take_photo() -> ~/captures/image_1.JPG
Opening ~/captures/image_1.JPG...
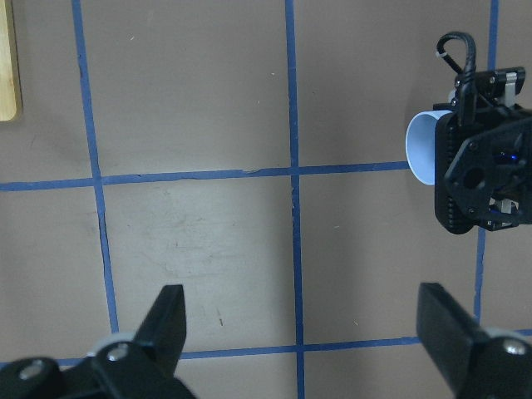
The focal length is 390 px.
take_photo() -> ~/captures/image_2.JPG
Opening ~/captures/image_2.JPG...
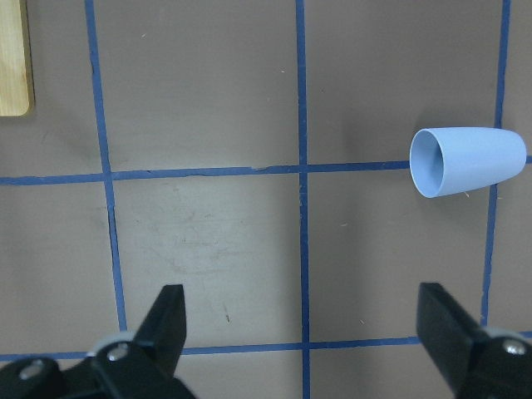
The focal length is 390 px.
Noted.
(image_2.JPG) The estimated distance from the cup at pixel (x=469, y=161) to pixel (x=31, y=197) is 20 in.
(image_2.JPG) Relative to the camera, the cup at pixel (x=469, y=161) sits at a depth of 16 in.
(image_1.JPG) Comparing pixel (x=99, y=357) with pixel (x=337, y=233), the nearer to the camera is pixel (x=99, y=357).
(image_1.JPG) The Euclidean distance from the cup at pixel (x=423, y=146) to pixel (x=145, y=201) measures 13 in.
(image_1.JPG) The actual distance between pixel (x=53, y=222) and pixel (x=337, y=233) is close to 14 in.
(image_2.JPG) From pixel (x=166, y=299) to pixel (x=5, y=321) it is 20 in.
